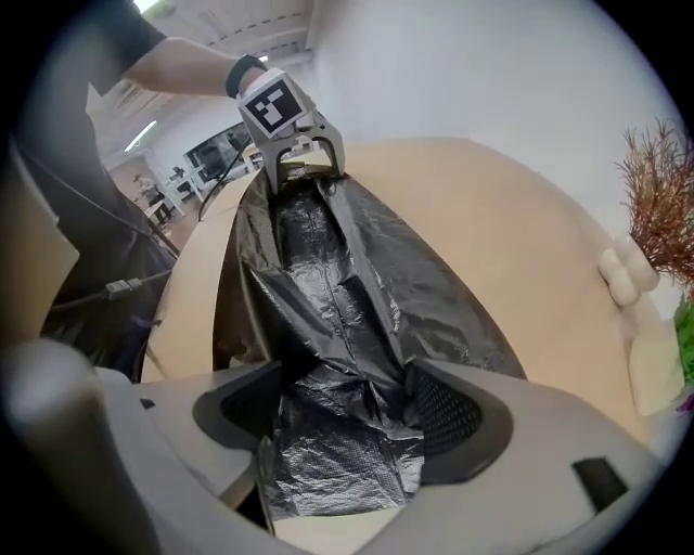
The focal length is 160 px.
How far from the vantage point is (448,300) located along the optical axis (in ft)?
0.352

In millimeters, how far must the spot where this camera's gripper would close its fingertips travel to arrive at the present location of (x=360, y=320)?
29

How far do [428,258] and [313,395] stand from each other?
5.13 inches

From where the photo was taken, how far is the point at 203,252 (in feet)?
0.731

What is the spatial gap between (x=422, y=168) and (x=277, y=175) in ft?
0.922

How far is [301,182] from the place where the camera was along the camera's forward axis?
11.02 inches

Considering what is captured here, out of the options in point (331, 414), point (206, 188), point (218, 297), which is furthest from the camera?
point (206, 188)

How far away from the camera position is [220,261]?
196 mm

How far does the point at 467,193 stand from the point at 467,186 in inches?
1.16

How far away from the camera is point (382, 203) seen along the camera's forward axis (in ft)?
0.567

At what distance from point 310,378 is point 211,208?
48.2cm

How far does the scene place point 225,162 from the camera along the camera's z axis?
2.843 metres

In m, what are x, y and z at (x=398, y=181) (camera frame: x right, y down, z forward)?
(0.087, -0.169, 0.255)

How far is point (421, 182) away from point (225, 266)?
0.311m

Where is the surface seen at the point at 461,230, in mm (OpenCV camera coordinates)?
(132, -57, 166)

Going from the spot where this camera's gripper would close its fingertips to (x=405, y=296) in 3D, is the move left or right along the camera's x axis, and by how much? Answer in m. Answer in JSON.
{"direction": "right", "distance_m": 0.047}

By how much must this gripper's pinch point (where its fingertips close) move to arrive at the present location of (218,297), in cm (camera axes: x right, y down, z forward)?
(-12.5, -3.3, 3.3)

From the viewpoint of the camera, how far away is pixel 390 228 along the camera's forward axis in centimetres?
14.5

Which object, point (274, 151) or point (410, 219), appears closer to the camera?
point (410, 219)

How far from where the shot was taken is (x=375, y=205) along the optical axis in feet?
0.551

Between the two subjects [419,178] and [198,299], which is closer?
[198,299]

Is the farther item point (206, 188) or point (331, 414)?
point (206, 188)

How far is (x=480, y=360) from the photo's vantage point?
84mm

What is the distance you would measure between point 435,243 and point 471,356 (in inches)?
3.95

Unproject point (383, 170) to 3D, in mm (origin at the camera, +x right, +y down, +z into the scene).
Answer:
(70, -218, 292)

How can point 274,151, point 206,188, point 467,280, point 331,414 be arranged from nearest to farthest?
point 331,414, point 467,280, point 274,151, point 206,188

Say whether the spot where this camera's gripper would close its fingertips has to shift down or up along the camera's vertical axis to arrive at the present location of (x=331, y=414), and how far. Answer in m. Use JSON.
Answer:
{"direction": "down", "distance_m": 0.030}
